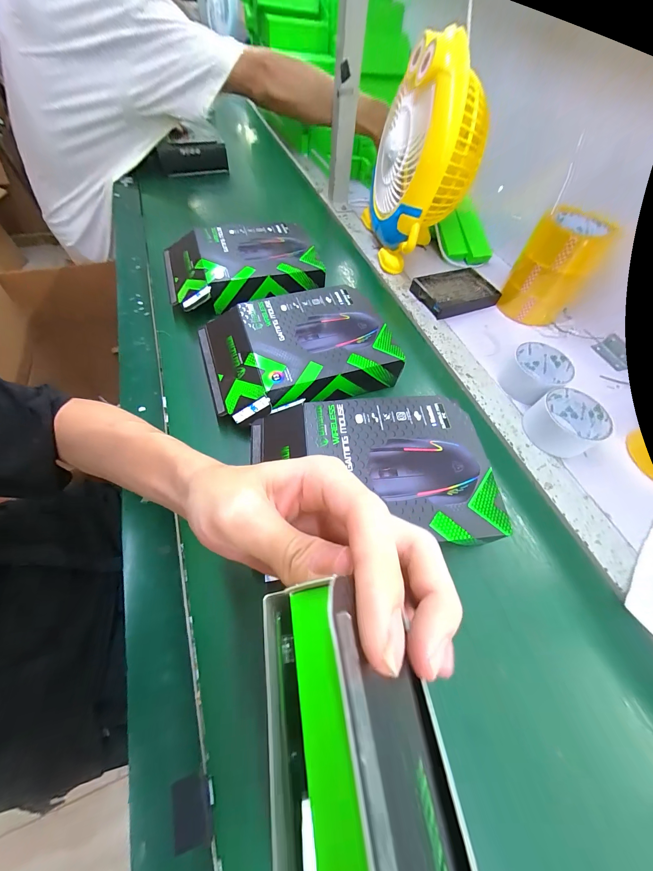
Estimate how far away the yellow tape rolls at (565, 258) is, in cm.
47.6
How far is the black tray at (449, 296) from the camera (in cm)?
53.0
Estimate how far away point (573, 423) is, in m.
0.36
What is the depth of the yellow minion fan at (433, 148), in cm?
51.3
